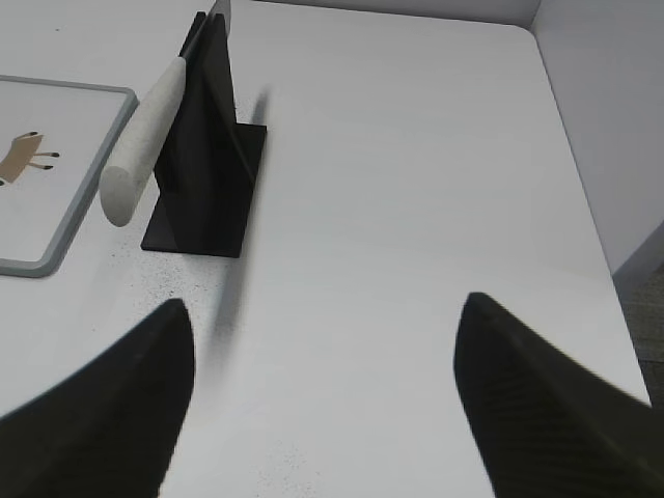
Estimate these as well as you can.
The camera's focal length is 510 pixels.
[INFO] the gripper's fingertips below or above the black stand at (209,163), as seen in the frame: below
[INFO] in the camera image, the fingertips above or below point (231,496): above
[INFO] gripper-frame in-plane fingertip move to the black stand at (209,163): left 8.9cm and down 4.5cm
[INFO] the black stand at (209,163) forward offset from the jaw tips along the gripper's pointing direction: 28.8cm
